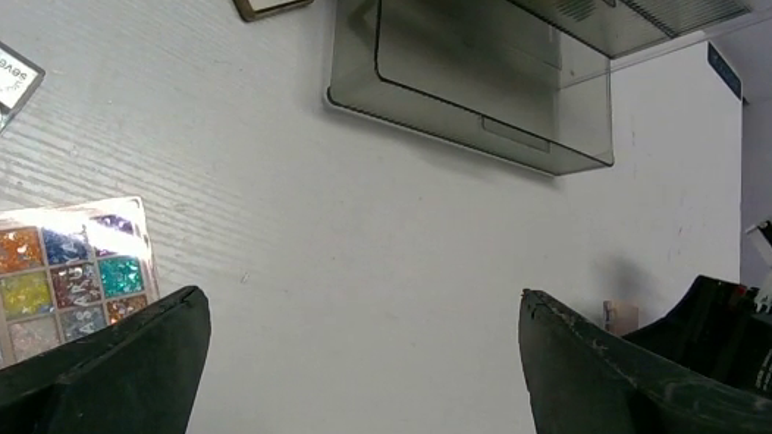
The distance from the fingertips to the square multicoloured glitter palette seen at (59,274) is 0.17m.
